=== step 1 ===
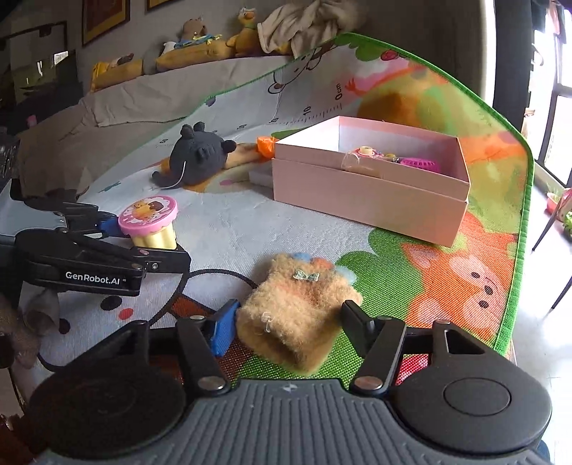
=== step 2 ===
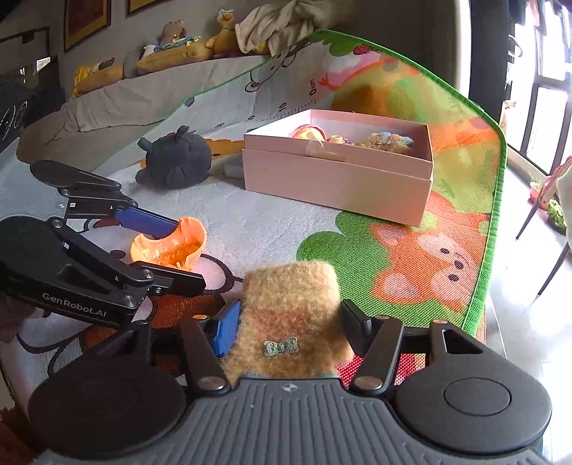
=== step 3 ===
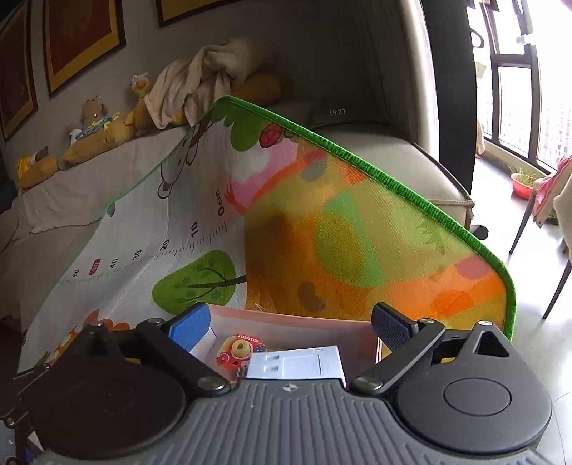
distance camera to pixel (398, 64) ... 0.449m
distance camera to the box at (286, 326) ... 0.239m
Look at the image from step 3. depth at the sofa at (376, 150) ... 0.427m
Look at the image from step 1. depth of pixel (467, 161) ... 0.335m
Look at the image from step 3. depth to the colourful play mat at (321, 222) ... 0.289m
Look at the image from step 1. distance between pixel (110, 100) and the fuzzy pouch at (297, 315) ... 1.905m
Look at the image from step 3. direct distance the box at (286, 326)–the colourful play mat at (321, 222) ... 0.117m
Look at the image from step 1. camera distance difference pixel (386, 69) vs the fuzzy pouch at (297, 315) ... 0.305m
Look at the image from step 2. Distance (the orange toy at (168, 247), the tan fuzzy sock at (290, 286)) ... 0.100m
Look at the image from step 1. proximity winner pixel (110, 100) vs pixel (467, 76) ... Pixel (467, 76)
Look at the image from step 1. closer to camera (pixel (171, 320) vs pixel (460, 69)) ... Pixel (171, 320)
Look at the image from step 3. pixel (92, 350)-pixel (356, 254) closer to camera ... Pixel (92, 350)
